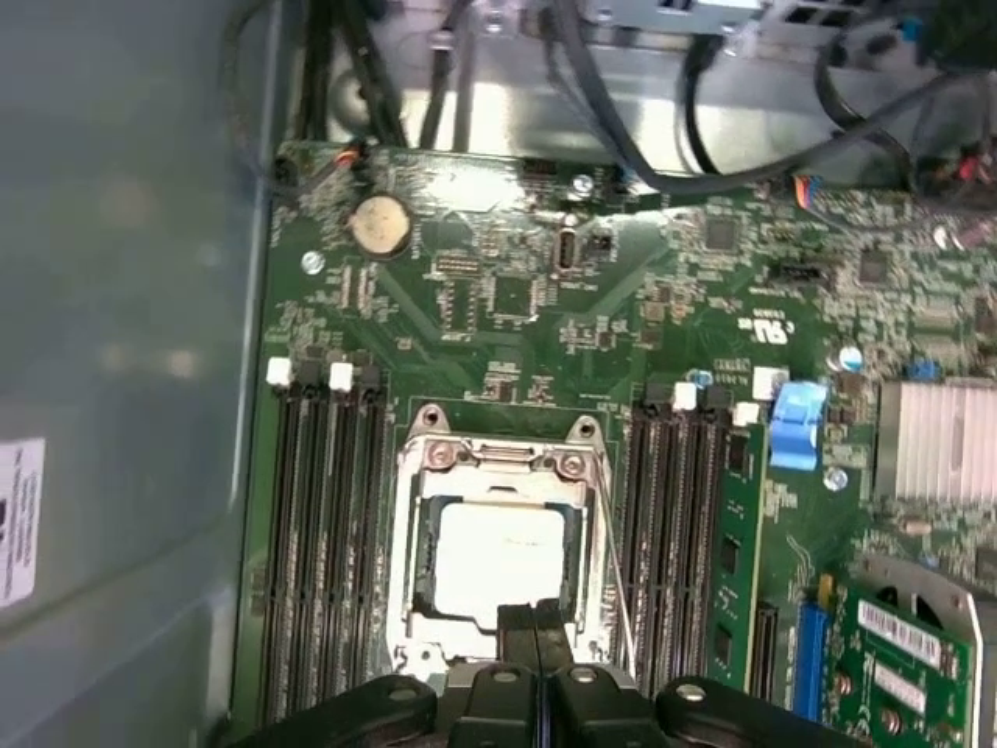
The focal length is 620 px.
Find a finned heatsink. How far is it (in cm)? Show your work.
Location: (935, 441)
Edge pixels: (935, 503), (940, 383)
Size in pixels = √((940 − 935)² + (503 − 383)²) = 120 px
True size ≈ 4.2 cm
Distance from the camera = focal length × true size ÷ size in pixels = 620 × 4.2 ÷ 120 = 21.7 cm
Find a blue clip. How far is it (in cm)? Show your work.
Location: (795, 423)
Edge pixels: (790, 470), (802, 380)
Size in pixels = √((802 − 790)² + (470 − 380)²) = 91 px
True size ≈ 3.2 cm
Distance from the camera = focal length × true size ÷ size in pixels = 620 × 3.2 ÷ 91 = 21.8 cm
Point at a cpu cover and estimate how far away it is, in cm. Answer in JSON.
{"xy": [496, 455], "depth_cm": 21.5}
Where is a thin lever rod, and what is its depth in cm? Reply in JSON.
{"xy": [625, 619], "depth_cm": 21.9}
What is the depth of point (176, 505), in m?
0.173
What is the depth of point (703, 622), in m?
0.219
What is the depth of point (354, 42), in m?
0.230
